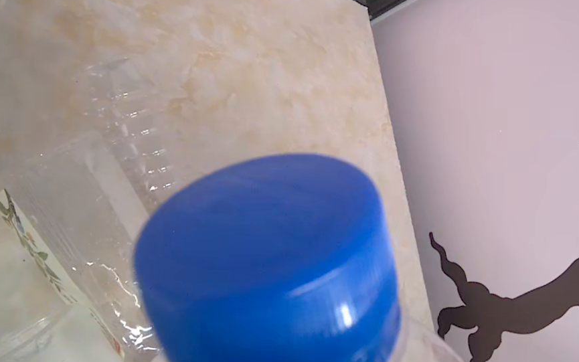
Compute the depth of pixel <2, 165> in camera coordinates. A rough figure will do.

12 inches

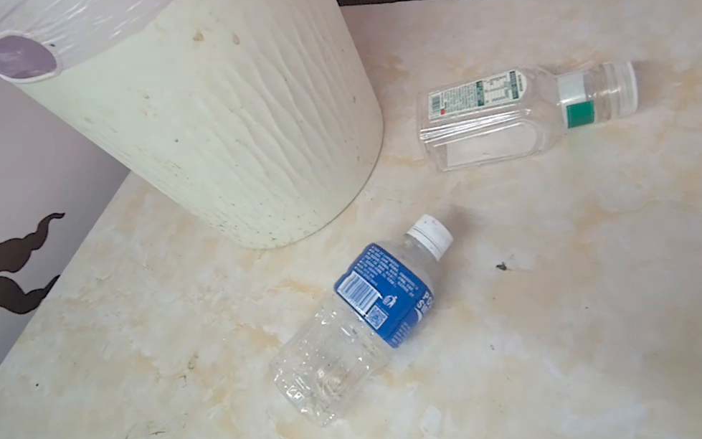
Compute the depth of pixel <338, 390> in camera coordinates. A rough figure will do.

15 inches

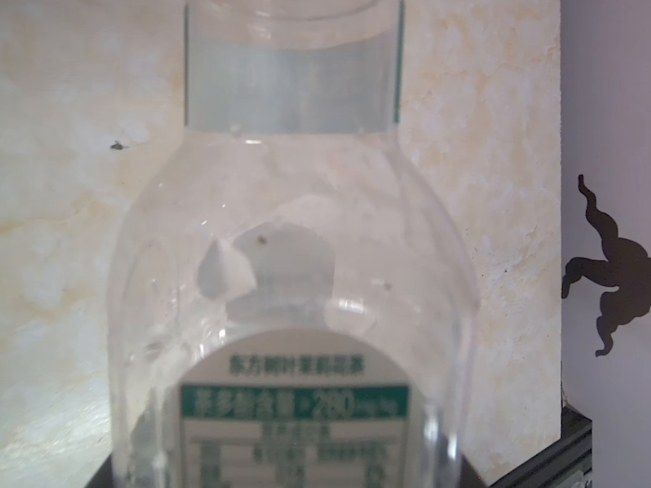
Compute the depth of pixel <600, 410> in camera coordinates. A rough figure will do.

26 inches

